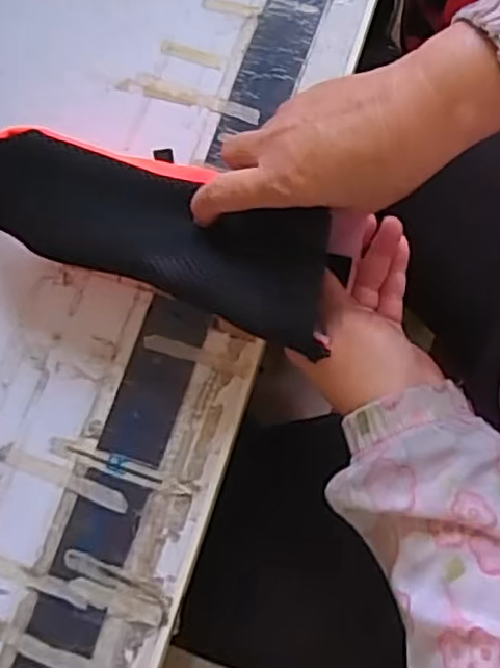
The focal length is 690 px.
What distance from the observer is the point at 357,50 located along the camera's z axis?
428mm

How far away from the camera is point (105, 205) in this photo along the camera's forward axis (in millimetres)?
398

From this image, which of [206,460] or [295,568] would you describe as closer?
[206,460]

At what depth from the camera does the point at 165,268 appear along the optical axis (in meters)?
0.39

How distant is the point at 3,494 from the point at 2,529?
18mm

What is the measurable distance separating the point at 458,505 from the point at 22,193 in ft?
0.92

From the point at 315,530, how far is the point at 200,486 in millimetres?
141

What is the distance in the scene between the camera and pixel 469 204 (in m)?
0.50

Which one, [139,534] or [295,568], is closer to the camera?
[139,534]

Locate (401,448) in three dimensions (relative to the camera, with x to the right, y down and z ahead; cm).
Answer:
(7.3, 5.1, 34.0)

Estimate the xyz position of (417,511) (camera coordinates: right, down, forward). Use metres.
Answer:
(0.077, 0.076, 0.332)

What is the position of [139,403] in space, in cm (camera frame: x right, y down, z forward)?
(-6.3, 3.5, 43.1)

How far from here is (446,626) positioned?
32.4 centimetres

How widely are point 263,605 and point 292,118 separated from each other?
13.12 inches

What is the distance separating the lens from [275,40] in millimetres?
428

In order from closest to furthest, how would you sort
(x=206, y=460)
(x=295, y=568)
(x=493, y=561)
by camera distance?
(x=493, y=561) < (x=206, y=460) < (x=295, y=568)

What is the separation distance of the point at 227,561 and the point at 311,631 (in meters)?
0.07

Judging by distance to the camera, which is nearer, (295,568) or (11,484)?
(11,484)

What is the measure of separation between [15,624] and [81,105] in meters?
0.30

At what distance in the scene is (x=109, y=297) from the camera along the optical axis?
435 mm

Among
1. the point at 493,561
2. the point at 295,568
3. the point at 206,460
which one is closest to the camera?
the point at 493,561

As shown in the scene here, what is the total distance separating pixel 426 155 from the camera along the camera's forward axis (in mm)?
314

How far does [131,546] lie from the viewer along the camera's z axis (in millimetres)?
426
